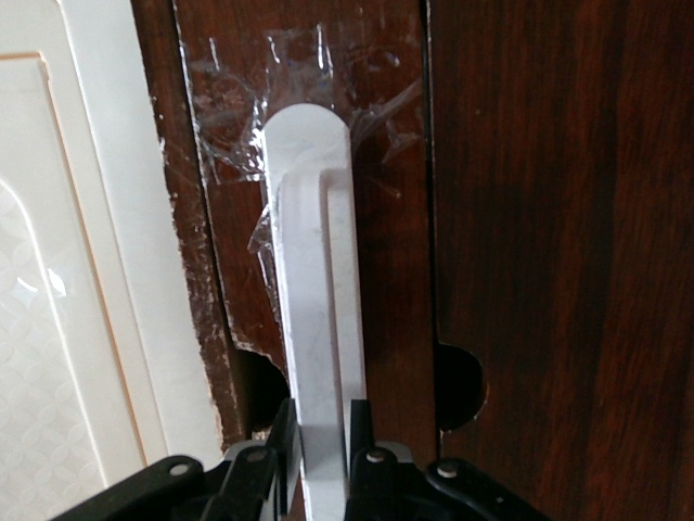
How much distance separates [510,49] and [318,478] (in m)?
0.16

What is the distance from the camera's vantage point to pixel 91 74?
15.0cm

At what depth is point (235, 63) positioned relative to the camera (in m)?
0.14

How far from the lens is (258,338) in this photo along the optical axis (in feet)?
0.55

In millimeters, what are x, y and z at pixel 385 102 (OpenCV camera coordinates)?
(12, -56, 143)

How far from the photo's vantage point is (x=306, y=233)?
0.13 m

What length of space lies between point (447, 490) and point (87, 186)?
0.16 meters

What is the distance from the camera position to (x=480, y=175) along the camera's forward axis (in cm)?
15.1

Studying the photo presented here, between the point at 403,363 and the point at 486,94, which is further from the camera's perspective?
the point at 403,363

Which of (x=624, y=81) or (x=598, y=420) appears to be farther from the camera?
(x=598, y=420)

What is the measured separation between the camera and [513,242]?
15.8 cm

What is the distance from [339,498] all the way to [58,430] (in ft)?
0.47

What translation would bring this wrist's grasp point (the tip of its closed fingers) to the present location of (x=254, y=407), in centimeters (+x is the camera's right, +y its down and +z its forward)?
(-3.0, 0.9, 2.0)

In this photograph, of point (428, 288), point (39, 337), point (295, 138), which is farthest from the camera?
point (39, 337)

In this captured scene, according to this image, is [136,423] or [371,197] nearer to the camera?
[371,197]

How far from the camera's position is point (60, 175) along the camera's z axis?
0.529 feet

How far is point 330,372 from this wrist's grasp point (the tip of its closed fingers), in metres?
0.03

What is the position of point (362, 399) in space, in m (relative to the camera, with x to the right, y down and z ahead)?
(0.005, 0.048, 0.152)

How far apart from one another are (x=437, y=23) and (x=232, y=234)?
101 millimetres

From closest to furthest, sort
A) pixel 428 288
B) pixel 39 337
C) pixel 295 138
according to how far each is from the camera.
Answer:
pixel 295 138, pixel 428 288, pixel 39 337

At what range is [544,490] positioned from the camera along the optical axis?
187mm

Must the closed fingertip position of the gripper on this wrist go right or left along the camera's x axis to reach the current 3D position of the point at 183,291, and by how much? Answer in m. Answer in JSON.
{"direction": "left", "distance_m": 0.056}

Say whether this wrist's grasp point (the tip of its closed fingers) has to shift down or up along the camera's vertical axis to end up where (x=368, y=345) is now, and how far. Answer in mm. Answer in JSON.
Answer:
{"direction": "up", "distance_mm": 21}

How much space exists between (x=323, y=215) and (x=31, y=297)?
138 mm

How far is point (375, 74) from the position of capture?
14.1 centimetres

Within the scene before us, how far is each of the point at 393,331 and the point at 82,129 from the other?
140 millimetres

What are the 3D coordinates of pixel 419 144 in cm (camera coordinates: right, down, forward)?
(2.4, -4.3, 14.8)
